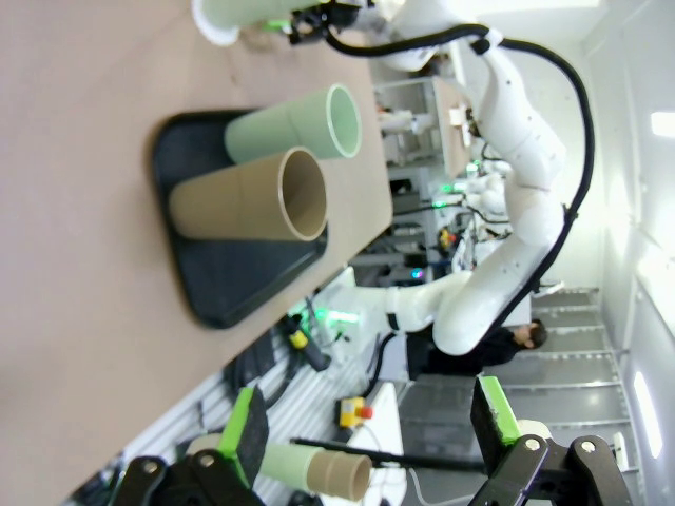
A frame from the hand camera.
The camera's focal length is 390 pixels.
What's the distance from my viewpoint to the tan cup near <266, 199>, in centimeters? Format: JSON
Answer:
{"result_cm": 31.6}
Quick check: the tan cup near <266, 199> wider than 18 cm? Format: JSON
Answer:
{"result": false}
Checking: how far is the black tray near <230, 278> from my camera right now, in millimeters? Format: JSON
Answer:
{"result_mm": 480}
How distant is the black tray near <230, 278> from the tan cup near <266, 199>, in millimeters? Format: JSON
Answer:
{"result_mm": 196}
